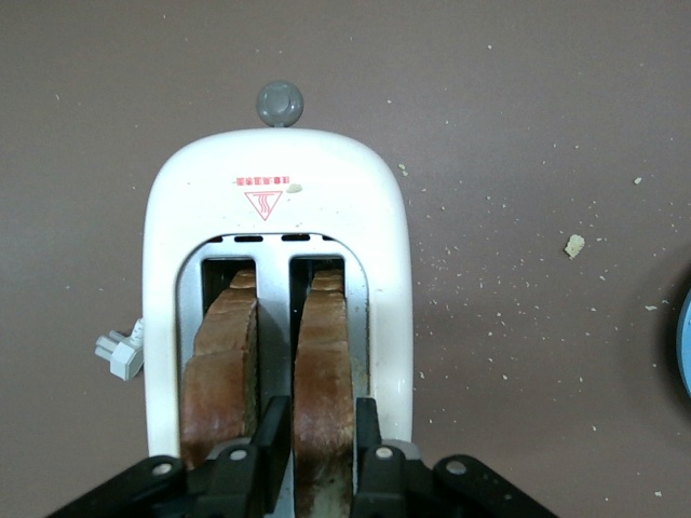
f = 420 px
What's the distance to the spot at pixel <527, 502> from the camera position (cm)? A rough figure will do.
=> Close to 10 cm.
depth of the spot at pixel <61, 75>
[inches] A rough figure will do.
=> Roughly 14 in.
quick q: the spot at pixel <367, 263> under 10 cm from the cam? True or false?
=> False
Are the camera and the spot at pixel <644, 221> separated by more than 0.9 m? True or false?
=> False
